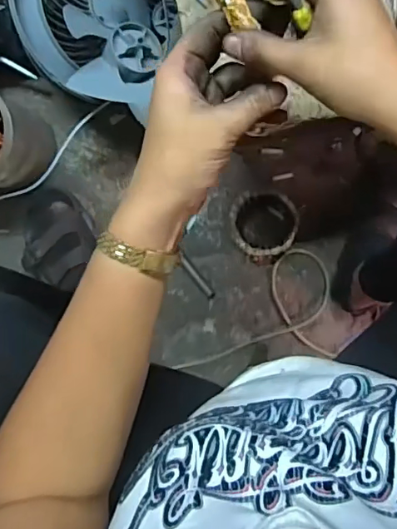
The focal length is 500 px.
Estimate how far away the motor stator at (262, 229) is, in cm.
76.5
